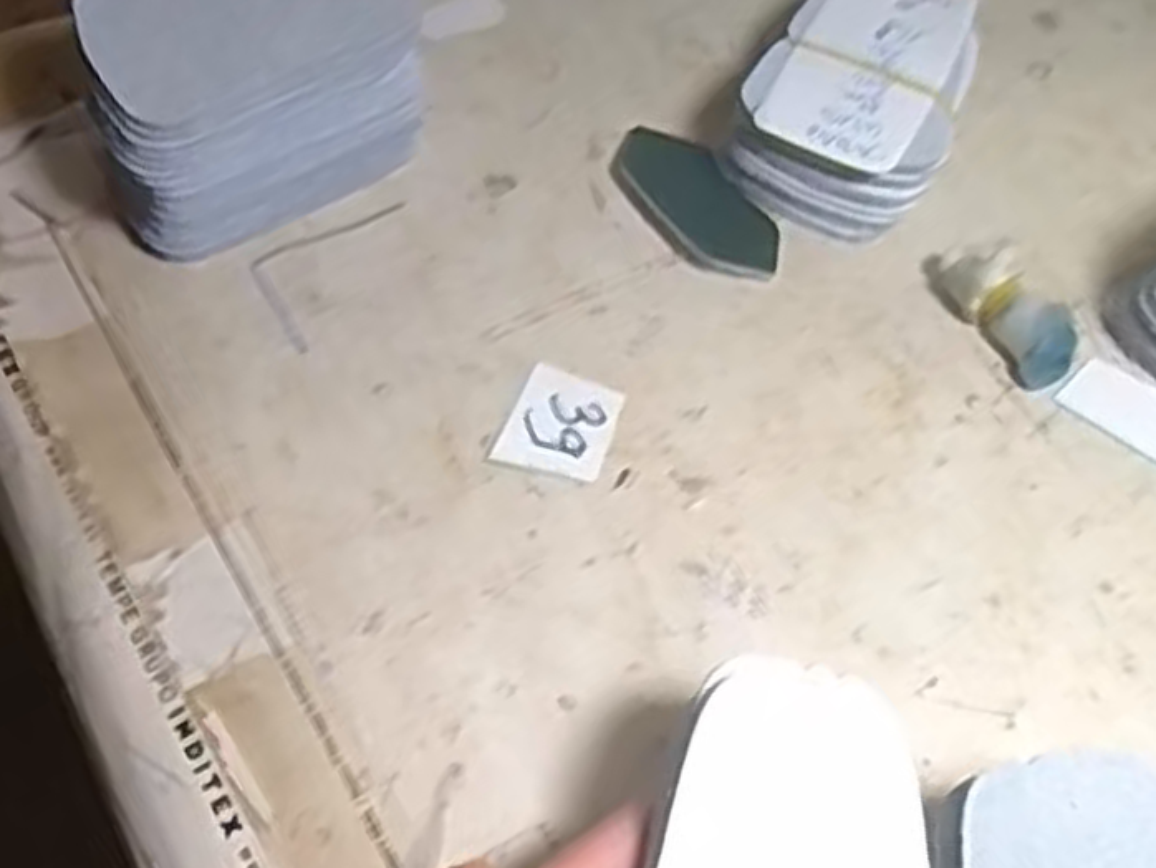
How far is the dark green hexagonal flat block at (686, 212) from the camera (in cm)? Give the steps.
Opposite edges: (632, 128), (769, 279)
True size ≈ 7.2 cm
Size in the image = √((769 - 632)² + (279 - 128)²) = 204 px
Focal length ≈ 1190 px
Depth = focal length · true size / size in the image = 1190 · 7.2 / 204 = 42.0 cm
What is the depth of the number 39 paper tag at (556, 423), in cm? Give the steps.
Opposite edges: (510, 412), (609, 449)
True size ≈ 3.3 cm
Size in the image = √((609 - 510)² + (449 - 412)²) = 106 px
Depth = focal length · true size / size in the image = 1190 · 3.3 / 106 = 37.0 cm
